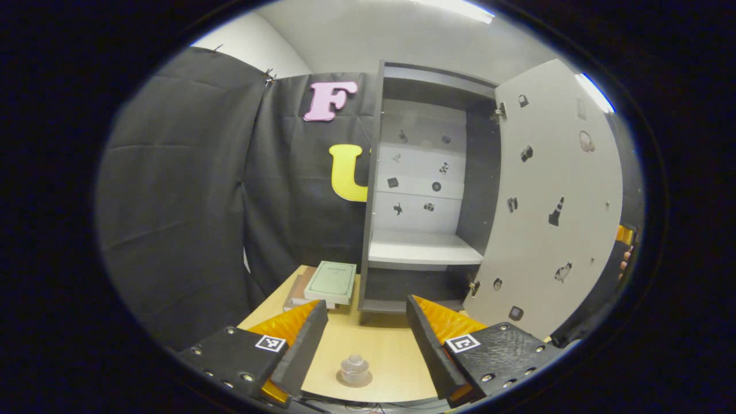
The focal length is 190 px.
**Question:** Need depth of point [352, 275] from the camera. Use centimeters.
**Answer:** 76.1 centimeters.

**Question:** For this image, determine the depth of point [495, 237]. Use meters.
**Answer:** 0.427 meters.

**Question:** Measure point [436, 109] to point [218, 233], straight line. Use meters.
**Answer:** 1.264 meters.

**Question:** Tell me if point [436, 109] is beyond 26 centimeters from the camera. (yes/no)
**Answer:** Yes.

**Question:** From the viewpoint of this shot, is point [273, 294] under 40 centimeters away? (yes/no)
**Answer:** No.

